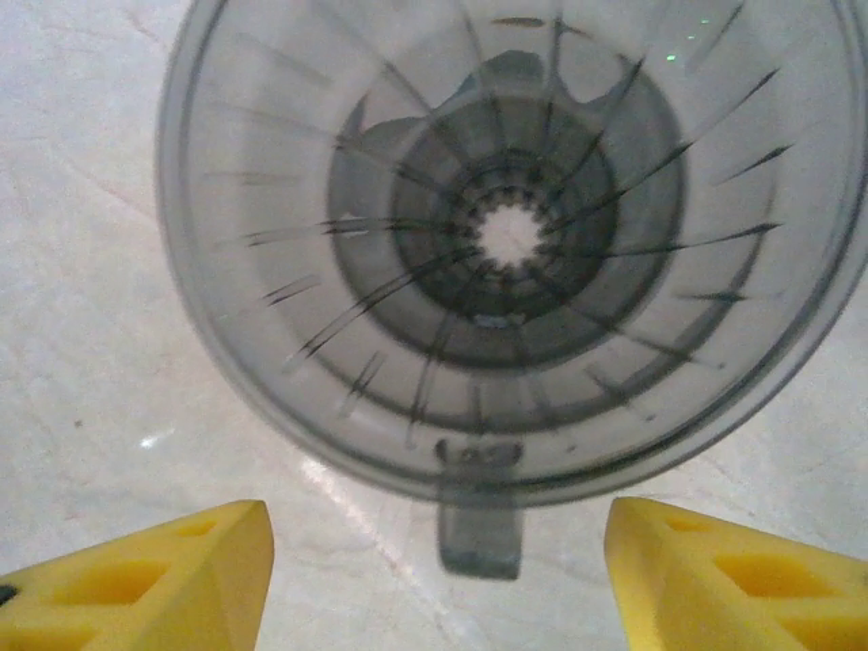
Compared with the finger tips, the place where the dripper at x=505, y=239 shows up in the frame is higher.
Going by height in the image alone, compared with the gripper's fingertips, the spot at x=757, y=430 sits higher.
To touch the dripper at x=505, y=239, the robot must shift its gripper 0.021 m right, 0.027 m up and 0.083 m forward.
